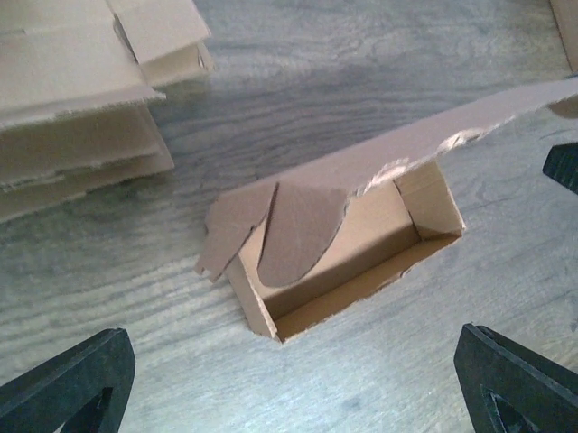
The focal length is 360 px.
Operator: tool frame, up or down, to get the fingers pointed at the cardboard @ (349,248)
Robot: down
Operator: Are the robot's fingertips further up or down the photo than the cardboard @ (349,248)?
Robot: down
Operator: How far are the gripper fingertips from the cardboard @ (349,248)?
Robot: 21.2 centimetres
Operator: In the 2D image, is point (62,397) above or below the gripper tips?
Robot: below
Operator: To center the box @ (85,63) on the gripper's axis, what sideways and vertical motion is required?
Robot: left by 14.8 centimetres, up by 6.8 centimetres
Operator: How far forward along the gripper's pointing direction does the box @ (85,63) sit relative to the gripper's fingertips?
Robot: 20.0 centimetres
